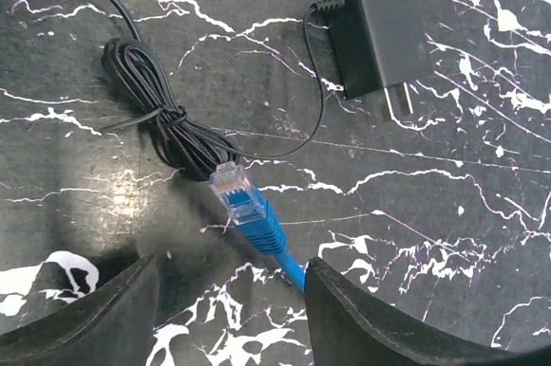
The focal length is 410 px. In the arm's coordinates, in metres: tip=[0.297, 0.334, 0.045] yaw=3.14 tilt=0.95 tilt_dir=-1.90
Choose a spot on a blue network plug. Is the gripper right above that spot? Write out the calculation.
Blue network plug: pixel (250, 210)
Going straight down, the gripper lands at: (191, 254)
Error right in the image ≈ 0.009 m
Error up in the image ≈ 0.018 m
Image right, in the arm's axes = (cos(yaw), sin(yaw)) = (cos(3.14), sin(3.14)) = (-1.000, 0.002)
Image up, in the arm's axes = (-sin(yaw), cos(yaw)) = (-0.002, -1.000)
Move = error right * image right + error up * image up = 0.009 * (-1.000, 0.002) + 0.018 * (-0.002, -1.000) = (-0.009, -0.018) m
New position = tip + move = (0.297, 0.334) + (-0.009, -0.018) = (0.288, 0.316) m
Distance to move = sqrt((-0.009)^2 + (-0.018)^2) = 0.02012 m
Lined up (within 0.02 m)? 0.02012 >= 0.02, so no
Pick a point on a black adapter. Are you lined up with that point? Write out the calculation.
Black adapter: pixel (375, 23)
Going straight down, the gripper lands at: (191, 254)
Error right in the image ≈ 0.075 m
Error up in the image ≈ 0.099 m
Image right, in the arm's axes = (cos(yaw), sin(yaw)) = (cos(3.14), sin(3.14)) = (-1.000, 0.002)
Image up, in the arm's axes = (-sin(yaw), cos(yaw)) = (-0.002, -1.000)
Move = error right * image right + error up * image up = 0.075 * (-1.000, 0.002) + 0.099 * (-0.002, -1.000) = (-0.075, -0.099) m
New position = tip + move = (0.297, 0.334) + (-0.075, -0.099) = (0.222, 0.235) m
Distance to move = sqrt((-0.075)^2 + (-0.099)^2) = 0.124 m
Lined up (within 0.02 m)? 0.124 >= 0.02, so no
